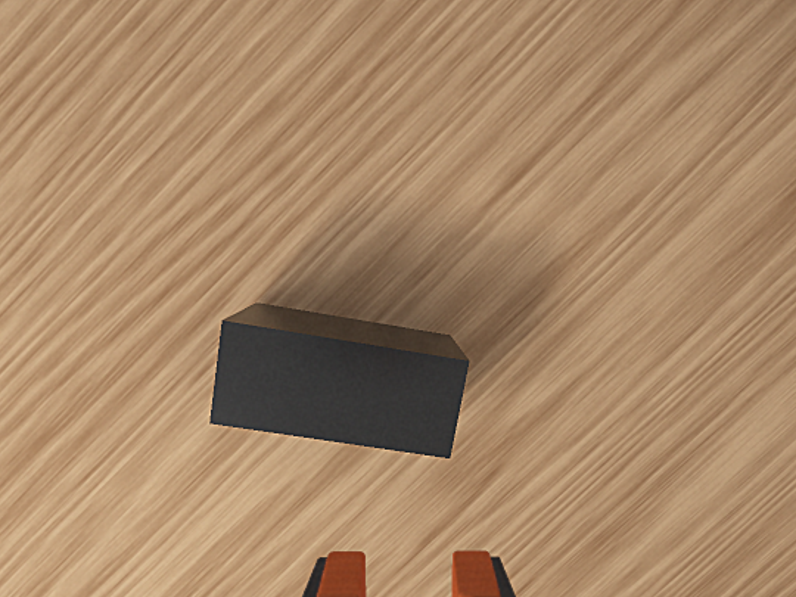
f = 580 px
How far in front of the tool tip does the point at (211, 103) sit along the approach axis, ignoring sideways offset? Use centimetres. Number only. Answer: 17.3
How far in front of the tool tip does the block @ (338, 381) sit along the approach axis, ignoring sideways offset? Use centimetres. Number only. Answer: 11.4
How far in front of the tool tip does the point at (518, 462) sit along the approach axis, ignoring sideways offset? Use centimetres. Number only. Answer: 18.2
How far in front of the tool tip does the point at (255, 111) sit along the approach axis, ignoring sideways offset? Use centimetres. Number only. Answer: 17.4
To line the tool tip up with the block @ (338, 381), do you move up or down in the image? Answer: up
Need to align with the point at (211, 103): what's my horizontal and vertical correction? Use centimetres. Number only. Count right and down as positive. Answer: -8.8, -12.9
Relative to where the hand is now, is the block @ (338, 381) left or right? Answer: left
